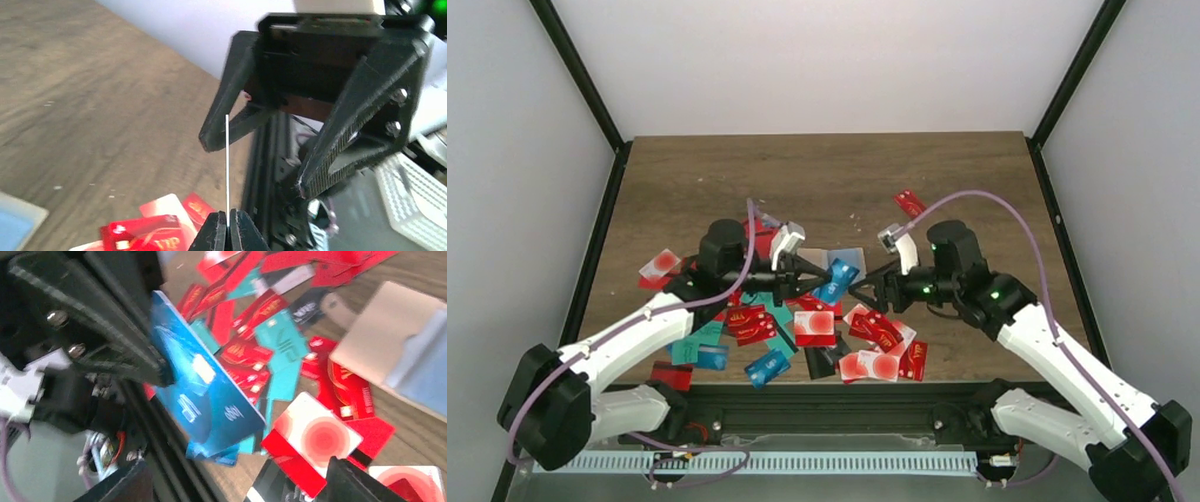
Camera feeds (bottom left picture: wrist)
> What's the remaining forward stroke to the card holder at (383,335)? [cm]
21.1 cm
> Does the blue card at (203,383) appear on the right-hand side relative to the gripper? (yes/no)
No
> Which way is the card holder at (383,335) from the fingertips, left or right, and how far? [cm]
14.8 cm to the right
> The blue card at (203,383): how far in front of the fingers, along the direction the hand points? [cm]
1.8 cm
